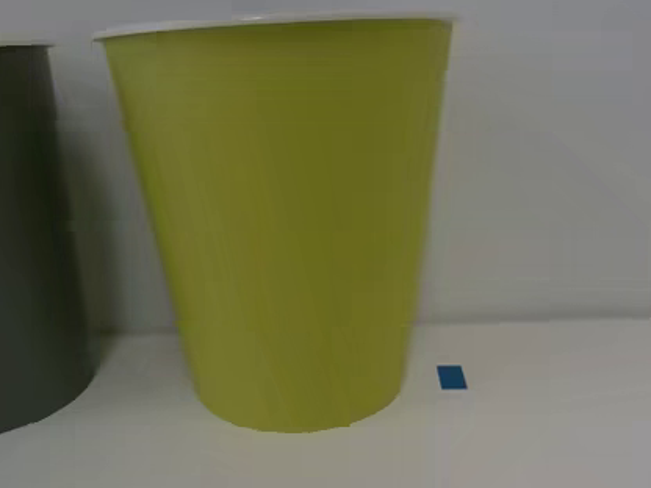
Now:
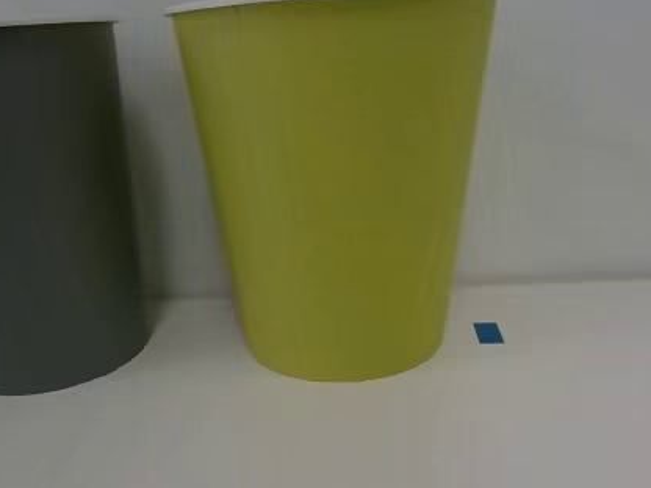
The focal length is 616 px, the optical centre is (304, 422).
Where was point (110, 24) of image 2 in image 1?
[43, 48]
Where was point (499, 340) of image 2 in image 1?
[463, 385]
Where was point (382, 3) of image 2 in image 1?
[332, 33]
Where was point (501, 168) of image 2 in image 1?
[463, 203]
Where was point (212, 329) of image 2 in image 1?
[160, 369]
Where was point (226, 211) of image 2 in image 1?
[169, 248]
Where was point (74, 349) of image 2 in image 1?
[4, 394]
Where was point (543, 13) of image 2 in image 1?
[504, 48]
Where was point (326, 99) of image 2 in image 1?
[273, 132]
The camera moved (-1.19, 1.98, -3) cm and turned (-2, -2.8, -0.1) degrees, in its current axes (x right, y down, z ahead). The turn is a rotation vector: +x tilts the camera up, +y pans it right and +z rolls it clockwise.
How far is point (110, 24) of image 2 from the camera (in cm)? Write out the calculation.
In image 1: (43, 48)
Lens distortion: small
Corrected for the turn = (43, 48) rotated by (2, 2.8, 0.1) degrees = (73, 25)
Disparity in x = 73 - 110 = -37 px
Pixels from centre = 73 - 304 = -231 px
Depth = (focal length * move right - pixels from centre * move ahead) / disparity = (616 * (-1.19) - (-231) * (-3)) / (-37) = (-733.04 - 693) / (-37) = -1426.04 / (-37) = 38.5 cm
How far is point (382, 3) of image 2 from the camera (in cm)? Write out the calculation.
In image 1: (332, 33)
Lens distortion: small
Corrected for the turn = (332, 33) rotated by (2, 2.8, 0.1) degrees = (364, 1)
Disparity in x = 364 - 382 = -18 px
Pixels from centre = 364 - 304 = 60 px
Depth = (focal length * move right - pixels from centre * move ahead) / disparity = (616 * (-1.19) - 60 * (-3)) / (-18) = (-733.04 - (-180)) / (-18) = -553.04 / (-18) = 30.7 cm
